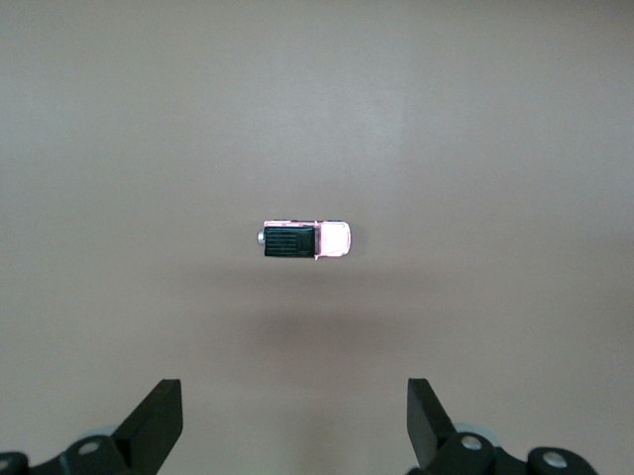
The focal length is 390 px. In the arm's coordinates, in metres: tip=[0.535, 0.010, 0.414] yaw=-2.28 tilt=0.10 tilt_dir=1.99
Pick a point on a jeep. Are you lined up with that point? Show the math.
Jeep: at (308, 240)
Spot straight below the gripper: (324, 237)
Gap right in the picture ≈ -0.021 m
Gap up in the picture ≈ -0.003 m
Picture right, in the arm's axes = (cos(yaw), sin(yaw)) = (cos(-2.28), sin(-2.28)) = (-0.651, -0.759)
Picture up, in the arm's axes = (-sin(yaw), cos(yaw)) = (0.759, -0.651)
Move = gap right × picture right + gap up × picture up = -0.021 × (-0.651, -0.759) + (-0.003) × (0.759, -0.651) = (0.011, 0.018) m
Goal = tip + move = (0.535, 0.010) + (0.011, 0.018) = (0.546, 0.028) m
Distance to move = √(0.011² + 0.018²) = 0.021 m
Lined up (within 0.02 m)? 0.021 ≥ 0.02, so no
